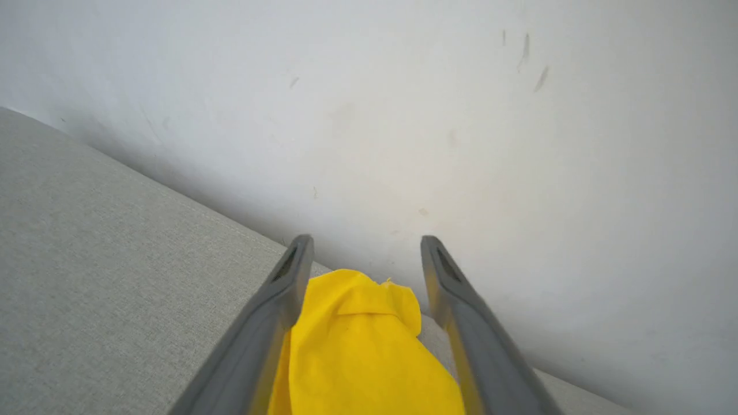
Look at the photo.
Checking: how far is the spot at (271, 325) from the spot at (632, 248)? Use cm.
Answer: My estimate is 27.2 cm.
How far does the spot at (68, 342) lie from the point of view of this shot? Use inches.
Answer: 7.4 in, roughly.
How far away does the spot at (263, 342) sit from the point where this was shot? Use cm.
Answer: That's 6.7 cm.
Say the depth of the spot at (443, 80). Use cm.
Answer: Around 19.1 cm.
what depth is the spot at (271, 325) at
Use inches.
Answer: 2.8 in or so.
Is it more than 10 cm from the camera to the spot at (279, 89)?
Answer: Yes.
